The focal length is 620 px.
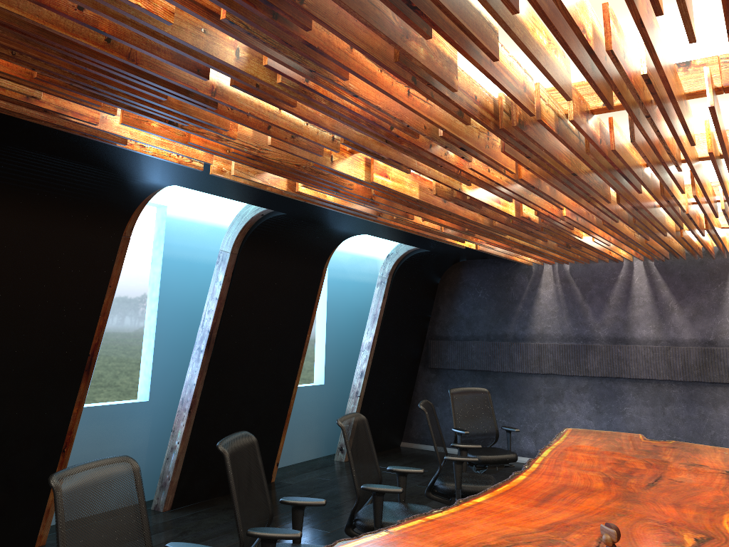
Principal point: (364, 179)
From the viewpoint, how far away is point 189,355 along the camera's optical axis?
756 centimetres

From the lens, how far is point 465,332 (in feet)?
33.7

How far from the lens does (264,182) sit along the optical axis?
4.67 m

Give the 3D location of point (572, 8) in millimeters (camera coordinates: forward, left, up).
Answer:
(2193, -731, 603)

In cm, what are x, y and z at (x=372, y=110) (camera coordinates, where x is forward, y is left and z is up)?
(313, -4, 35)

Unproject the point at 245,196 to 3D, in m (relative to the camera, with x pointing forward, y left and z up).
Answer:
(5.73, 1.09, -0.16)

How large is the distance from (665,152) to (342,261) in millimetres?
7054

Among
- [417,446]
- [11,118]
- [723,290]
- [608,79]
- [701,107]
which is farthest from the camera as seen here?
[417,446]

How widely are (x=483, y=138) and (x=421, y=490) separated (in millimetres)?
5512

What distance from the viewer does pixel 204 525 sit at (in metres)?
6.02

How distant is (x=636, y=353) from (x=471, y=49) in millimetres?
7789

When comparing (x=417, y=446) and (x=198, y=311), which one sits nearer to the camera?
(x=198, y=311)

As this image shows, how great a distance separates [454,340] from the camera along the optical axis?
10.3 m

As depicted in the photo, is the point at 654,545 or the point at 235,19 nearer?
the point at 235,19

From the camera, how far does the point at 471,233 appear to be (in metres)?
6.81

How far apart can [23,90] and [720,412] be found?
8.84 meters

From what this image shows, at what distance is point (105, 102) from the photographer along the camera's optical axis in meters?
3.04

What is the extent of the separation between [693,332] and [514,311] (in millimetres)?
2524

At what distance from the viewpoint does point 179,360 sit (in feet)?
24.4

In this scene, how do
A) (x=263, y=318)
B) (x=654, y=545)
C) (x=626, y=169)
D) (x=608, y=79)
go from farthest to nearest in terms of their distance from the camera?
(x=263, y=318), (x=626, y=169), (x=654, y=545), (x=608, y=79)

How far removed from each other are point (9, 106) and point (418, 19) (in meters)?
2.23

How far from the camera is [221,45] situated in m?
2.56

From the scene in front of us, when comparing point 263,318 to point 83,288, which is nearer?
point 83,288
